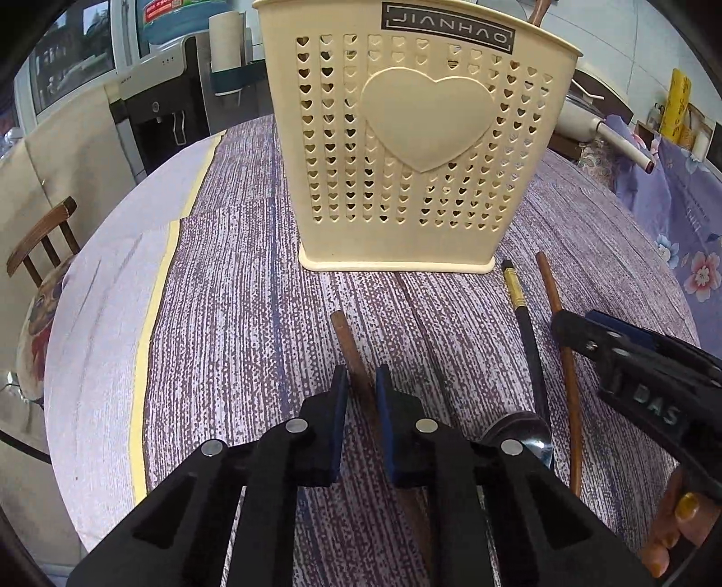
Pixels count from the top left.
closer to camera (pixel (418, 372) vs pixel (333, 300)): Pixel (418, 372).
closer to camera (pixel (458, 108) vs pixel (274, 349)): Pixel (458, 108).
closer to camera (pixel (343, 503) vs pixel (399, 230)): Pixel (343, 503).
